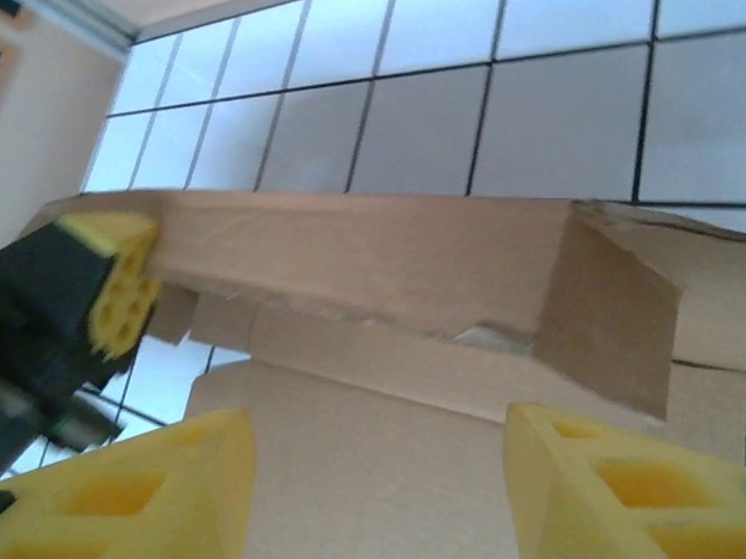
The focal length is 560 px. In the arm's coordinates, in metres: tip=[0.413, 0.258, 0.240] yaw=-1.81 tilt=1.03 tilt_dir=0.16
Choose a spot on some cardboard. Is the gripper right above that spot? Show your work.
Cardboard: at (606, 288)
Spot straight below the gripper: (634, 469)
Gap right in the image ≈ 0.026 m (measured in the arm's xy plane; from this camera angle, the point appears left of the landing spot)
Gap up in the image ≈ 0.045 m
Image right, in the arm's axes = (cos(yaw), sin(yaw)) = (cos(-1.81), sin(-1.81)) = (-0.237, -0.972)
Image up, in the arm's axes = (-sin(yaw), cos(yaw)) = (0.972, -0.237)
Move = gap right · image right + gap up · image up = 0.026 · (-0.237, -0.972) + 0.045 · (0.972, -0.237) = (0.038, -0.036) m
New position = tip + move = (0.413, 0.258) + (0.038, -0.036) = (0.451, 0.222) m
Distance to move = √(0.038² + (-0.036)²) = 0.052 m
Lined up (within 0.02 m)? 0.052 ≥ 0.02, so no
